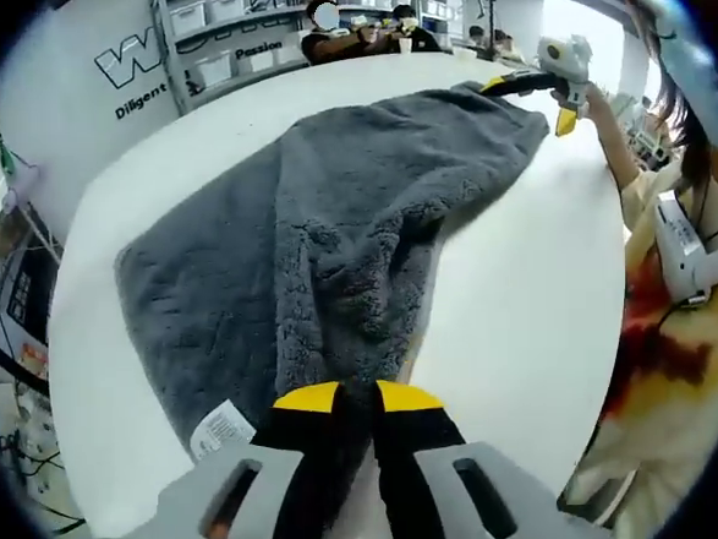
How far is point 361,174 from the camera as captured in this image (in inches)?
9.35

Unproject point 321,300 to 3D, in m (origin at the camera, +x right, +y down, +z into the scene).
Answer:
(-0.023, 0.019, 0.155)

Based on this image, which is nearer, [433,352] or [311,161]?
[433,352]

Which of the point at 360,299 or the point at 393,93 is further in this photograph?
the point at 393,93

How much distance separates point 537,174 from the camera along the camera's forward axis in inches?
9.73

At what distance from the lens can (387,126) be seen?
305 mm

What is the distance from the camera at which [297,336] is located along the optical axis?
141mm

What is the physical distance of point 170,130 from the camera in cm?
56.3

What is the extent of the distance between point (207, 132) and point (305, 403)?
57.6 centimetres

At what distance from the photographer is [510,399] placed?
0.115 m

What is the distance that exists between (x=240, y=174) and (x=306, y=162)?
0.261 feet

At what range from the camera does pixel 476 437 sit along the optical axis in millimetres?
105

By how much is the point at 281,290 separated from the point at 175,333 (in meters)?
0.088

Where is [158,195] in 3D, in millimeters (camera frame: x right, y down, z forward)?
(-298, -110, 288)

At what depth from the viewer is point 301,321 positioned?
0.477 ft

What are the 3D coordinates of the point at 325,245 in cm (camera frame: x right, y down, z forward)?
(-2.3, -1.7, 17.9)

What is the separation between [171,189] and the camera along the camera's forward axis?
0.290 meters

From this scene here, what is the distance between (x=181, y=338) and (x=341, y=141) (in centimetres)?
27.0

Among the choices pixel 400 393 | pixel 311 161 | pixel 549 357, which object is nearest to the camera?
pixel 400 393

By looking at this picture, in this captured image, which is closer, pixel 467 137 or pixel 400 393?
pixel 400 393

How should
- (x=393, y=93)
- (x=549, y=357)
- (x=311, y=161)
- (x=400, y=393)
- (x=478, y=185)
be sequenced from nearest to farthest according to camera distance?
(x=400, y=393) < (x=549, y=357) < (x=478, y=185) < (x=311, y=161) < (x=393, y=93)

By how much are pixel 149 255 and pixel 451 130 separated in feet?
1.283

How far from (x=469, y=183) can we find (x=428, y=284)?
0.110 metres
